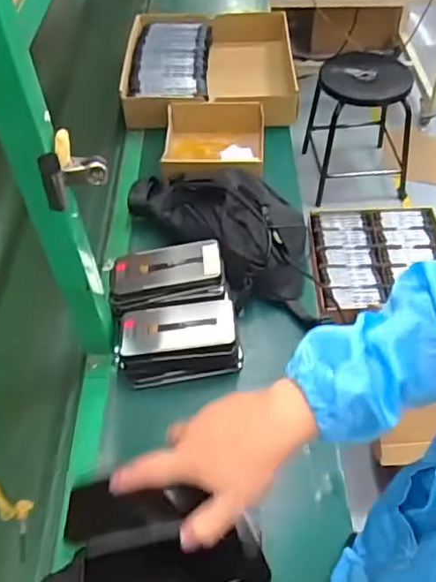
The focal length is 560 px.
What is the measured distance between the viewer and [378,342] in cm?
44.6

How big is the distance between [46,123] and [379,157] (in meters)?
1.950

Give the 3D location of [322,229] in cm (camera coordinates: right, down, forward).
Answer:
(30.1, -17.9, 158.4)

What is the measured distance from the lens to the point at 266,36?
138.1 centimetres

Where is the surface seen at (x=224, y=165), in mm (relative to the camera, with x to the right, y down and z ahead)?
(12, -227, 991)

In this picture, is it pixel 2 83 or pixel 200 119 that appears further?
pixel 200 119

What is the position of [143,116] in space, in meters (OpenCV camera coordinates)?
(-0.157, -0.369, 1.156)

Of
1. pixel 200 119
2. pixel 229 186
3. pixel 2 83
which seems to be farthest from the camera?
pixel 200 119

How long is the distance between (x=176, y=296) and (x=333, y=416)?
1.382ft

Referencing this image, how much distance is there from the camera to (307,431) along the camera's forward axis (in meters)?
0.432

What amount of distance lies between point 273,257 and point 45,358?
1.189ft

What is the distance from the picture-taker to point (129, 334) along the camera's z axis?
793 millimetres

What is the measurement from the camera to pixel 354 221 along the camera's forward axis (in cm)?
160.2

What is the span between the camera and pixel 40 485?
0.735 metres

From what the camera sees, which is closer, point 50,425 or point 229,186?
point 50,425

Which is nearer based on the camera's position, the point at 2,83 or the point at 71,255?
the point at 2,83

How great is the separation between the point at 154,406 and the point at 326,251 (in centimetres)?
87.6

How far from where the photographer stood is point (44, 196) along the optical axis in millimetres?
581

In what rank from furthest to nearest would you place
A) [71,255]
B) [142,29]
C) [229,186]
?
[142,29], [229,186], [71,255]

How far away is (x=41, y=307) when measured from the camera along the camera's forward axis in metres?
0.819

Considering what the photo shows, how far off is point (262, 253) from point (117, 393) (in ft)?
0.948

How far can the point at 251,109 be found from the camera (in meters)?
1.121

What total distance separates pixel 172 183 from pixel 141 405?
0.399 meters
